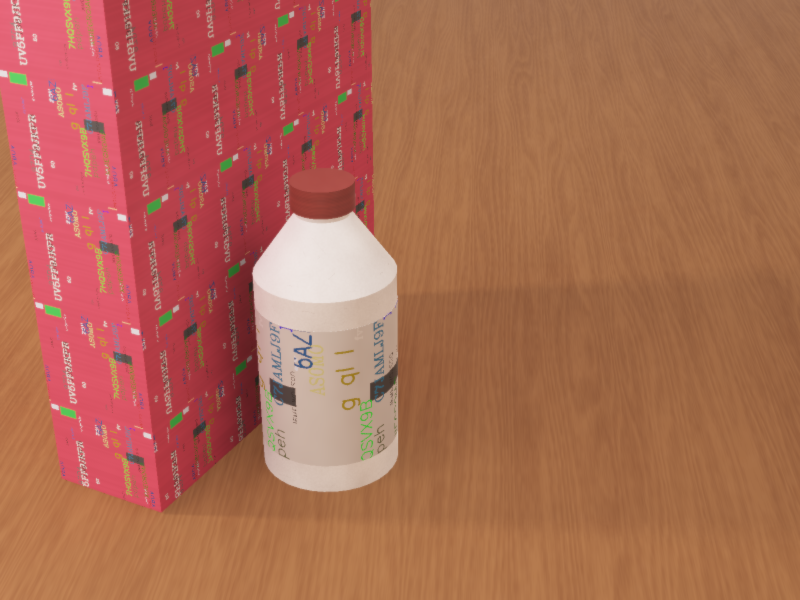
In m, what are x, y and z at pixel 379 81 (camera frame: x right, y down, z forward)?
(-0.019, -0.207, 1.181)

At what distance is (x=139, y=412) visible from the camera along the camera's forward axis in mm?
566

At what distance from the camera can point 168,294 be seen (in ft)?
1.825

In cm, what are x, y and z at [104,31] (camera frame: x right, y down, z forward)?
(-11.5, -10.4, 48.2)

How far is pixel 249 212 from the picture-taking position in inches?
23.72

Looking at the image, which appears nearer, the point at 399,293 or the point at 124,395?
the point at 124,395

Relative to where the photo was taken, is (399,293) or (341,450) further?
(399,293)

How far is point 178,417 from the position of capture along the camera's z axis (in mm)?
584

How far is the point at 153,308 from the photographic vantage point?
54.8 cm

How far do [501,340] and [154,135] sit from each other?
284mm

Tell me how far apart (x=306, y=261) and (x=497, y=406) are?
165mm

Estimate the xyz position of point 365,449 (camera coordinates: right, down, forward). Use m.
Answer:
(-0.017, 0.072, 0.599)

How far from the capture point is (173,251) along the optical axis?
0.553 meters

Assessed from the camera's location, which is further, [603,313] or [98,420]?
[603,313]

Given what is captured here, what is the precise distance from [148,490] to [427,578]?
0.140 metres

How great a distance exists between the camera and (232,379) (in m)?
0.621

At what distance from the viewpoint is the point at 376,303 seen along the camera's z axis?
56.8 cm

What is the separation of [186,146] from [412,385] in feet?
0.693

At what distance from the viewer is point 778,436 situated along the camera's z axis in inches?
25.39

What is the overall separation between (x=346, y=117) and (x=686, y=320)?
24.7 centimetres
